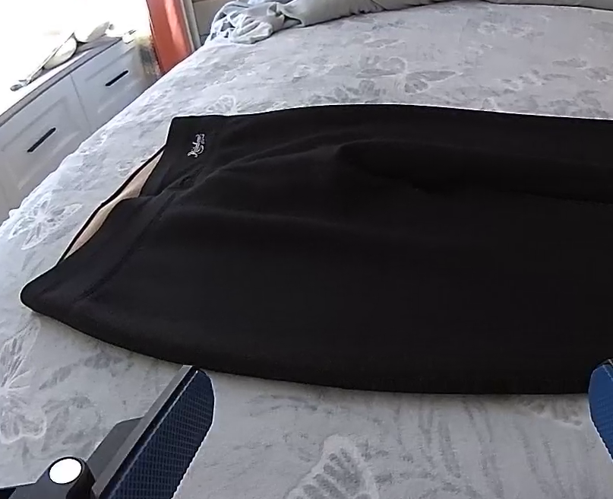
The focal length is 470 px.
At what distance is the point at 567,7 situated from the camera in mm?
862

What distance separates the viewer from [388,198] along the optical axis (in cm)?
36.5

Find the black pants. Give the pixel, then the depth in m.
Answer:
(327,260), 0.334 m

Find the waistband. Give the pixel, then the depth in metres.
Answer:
(114, 214), 0.438 metres

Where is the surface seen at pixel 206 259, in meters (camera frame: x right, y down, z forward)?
(-0.079, 0.008, 0.365)

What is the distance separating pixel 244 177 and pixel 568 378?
305 millimetres

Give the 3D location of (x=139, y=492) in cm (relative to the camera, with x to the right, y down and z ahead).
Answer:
(-3.5, 4.7, 8.0)

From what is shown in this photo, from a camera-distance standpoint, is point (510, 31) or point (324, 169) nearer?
point (324, 169)

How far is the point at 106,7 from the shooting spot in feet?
5.55

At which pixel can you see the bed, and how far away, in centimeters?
[478,62], 63.3 centimeters

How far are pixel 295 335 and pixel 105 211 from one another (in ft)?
0.90

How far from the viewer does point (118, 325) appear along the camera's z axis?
1.086ft

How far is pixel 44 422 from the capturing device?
0.29 metres

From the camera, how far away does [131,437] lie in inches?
3.39

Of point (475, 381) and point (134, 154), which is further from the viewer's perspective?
point (134, 154)

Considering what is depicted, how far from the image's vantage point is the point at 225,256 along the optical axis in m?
0.36

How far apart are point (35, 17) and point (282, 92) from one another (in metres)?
1.68

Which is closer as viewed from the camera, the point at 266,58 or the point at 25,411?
the point at 25,411

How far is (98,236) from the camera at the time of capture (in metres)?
0.42

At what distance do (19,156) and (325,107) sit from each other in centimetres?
123.5
